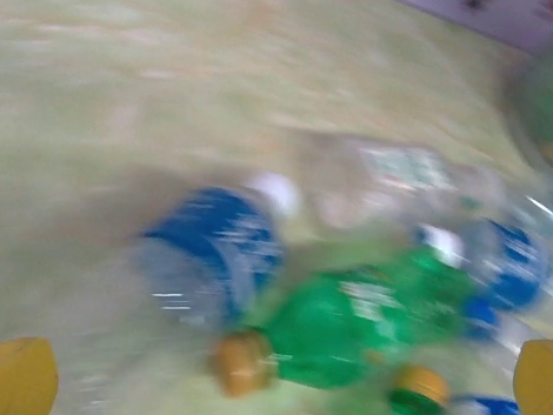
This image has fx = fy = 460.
(1) Q: distance between pixel 313,348 and pixel 522,260?
A) 17 centimeters
B) 11 centimeters
C) 7 centimeters
Solution: A
(2) Camera-to-pixel 285,19 range?
A) 43 centimeters
B) 93 centimeters
C) 9 centimeters
D) 19 centimeters
Solution: A
(3) Depth to pixel 313,348, please.
A) 6 centimeters
B) 23 centimeters
C) 12 centimeters
Solution: B
(4) At what distance from the camera does pixel 385,180 appear?
A) 29 centimeters
B) 57 centimeters
C) 113 centimeters
D) 224 centimeters
Solution: A
(5) How far away does pixel 142,15 sit from the point where this was shot?
A) 9 centimeters
B) 35 centimeters
C) 69 centimeters
D) 17 centimeters
Solution: B
